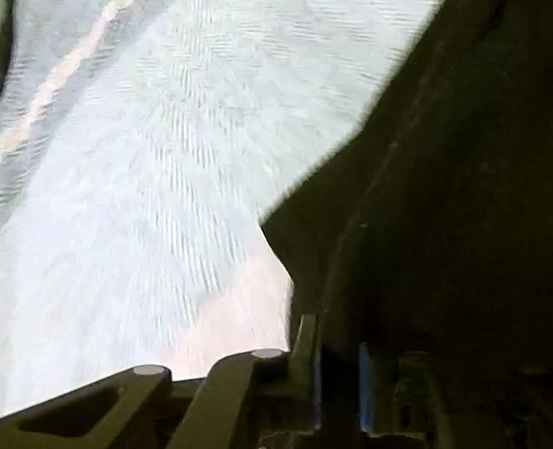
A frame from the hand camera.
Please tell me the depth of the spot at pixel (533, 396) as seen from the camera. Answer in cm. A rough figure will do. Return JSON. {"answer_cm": 8}
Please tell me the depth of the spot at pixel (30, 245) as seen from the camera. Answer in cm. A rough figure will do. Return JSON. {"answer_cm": 39}
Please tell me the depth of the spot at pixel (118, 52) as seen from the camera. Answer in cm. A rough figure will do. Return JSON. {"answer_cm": 39}
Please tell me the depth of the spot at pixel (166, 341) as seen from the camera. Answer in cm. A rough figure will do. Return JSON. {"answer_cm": 31}
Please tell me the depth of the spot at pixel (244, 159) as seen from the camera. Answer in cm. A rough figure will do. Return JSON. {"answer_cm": 32}
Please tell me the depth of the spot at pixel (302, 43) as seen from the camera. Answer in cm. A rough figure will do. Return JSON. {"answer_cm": 32}
